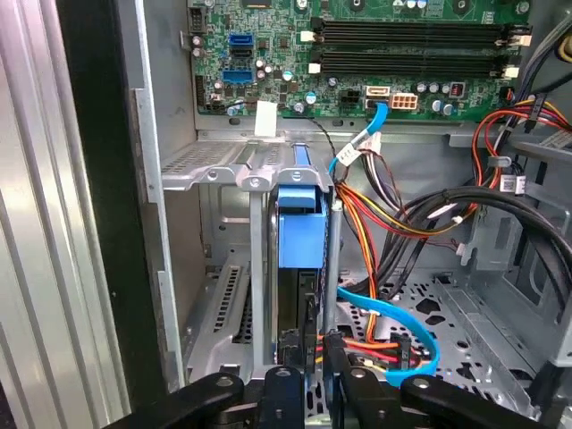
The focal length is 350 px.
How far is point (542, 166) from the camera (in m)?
0.26
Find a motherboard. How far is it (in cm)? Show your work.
Location: (440, 60)
Endpoints: (191, 60), (519, 60)
Size in the image = 519 − 191 = 328 px
Real size ≈ 24.0 cm
Distance from the camera = focal length × real size / size in the image = 350 × 24.0 / 328 = 25.6 cm
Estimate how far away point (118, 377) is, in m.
0.17
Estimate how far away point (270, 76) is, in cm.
27.3
